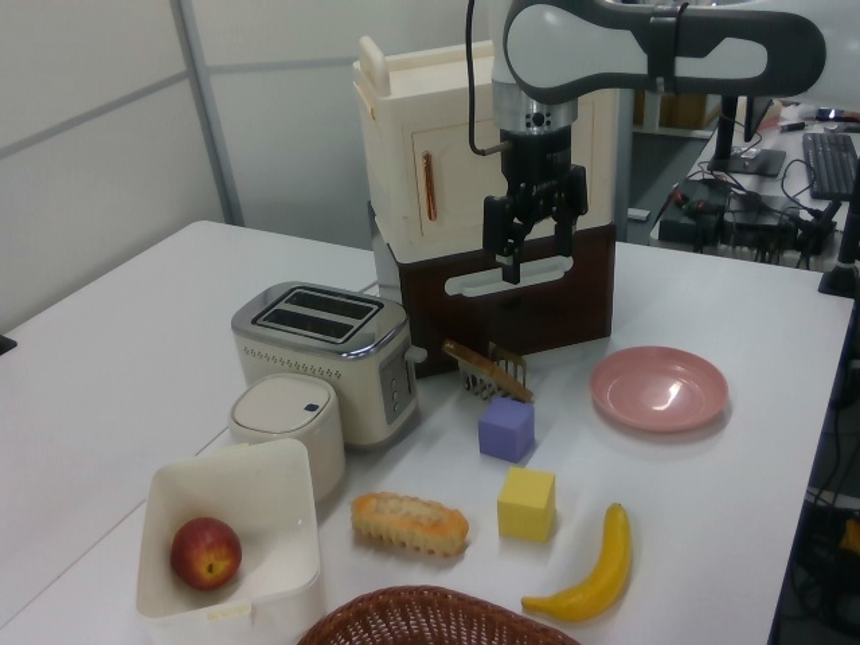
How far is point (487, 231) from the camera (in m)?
0.878
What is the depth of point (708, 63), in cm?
61.9
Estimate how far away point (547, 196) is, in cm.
89.9
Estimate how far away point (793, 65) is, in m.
0.594
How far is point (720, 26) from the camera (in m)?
0.606
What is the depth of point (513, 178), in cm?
86.7
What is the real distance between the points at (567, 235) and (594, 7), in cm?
33.6
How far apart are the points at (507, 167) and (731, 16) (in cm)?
30.5
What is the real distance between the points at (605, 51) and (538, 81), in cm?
6.3
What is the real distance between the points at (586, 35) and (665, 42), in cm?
6.4
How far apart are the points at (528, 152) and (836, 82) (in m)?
0.313
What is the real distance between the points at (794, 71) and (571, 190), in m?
0.361
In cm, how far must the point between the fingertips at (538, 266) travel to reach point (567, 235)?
5.1
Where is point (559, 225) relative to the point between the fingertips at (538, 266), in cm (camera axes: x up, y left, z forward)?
4.9, -2.6, 1.1
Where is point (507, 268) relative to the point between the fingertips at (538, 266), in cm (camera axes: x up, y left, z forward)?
-0.4, 4.0, -4.4
